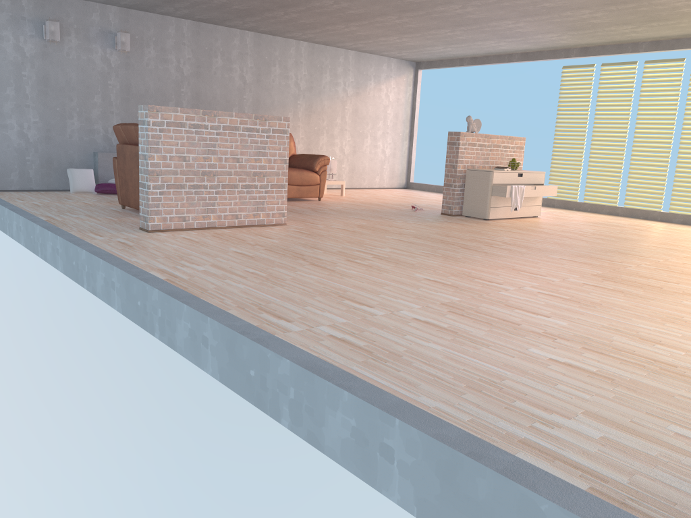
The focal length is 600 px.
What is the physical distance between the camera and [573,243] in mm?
5877

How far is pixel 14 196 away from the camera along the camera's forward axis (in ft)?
23.3

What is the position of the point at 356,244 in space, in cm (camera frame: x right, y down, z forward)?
(9, -12, 509)

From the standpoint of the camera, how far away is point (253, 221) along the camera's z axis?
18.8 feet

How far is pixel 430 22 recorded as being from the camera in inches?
312

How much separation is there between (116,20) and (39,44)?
106 cm

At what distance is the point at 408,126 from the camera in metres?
11.9

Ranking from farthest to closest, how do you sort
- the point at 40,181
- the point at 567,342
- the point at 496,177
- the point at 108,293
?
the point at 40,181 > the point at 496,177 > the point at 108,293 > the point at 567,342

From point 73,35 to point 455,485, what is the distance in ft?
26.7

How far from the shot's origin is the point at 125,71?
27.1 feet

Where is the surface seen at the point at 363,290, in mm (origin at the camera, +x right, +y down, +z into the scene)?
(105, 184, 3502)

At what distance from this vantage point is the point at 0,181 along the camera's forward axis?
296 inches

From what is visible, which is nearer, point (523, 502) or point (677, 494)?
point (523, 502)

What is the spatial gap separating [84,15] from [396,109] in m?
5.83

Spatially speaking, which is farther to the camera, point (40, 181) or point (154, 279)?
point (40, 181)

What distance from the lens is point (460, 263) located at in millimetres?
4503

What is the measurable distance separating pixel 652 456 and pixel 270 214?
454cm

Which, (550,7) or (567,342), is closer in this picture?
(567,342)

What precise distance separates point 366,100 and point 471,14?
3943 mm

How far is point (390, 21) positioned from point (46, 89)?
4.56 m

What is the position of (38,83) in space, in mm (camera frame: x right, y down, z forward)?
(-3896, -2233, 7601)

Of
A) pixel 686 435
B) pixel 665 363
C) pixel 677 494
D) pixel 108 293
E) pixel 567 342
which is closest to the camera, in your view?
pixel 677 494

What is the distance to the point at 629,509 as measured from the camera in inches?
57.5
